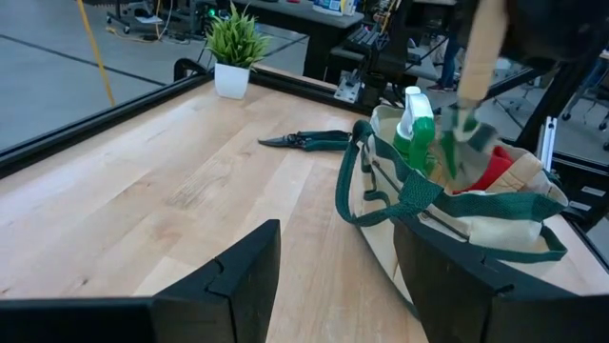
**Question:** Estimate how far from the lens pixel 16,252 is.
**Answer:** approx. 26.0 centimeters

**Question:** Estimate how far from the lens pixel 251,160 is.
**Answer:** approx. 45.9 centimeters

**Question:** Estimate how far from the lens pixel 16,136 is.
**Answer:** approx. 179.6 centimeters

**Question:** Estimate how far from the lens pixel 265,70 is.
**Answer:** approx. 81.7 centimeters

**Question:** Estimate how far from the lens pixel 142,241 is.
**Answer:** approx. 29.8 centimeters

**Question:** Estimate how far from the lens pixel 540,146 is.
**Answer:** approx. 63.5 centimeters

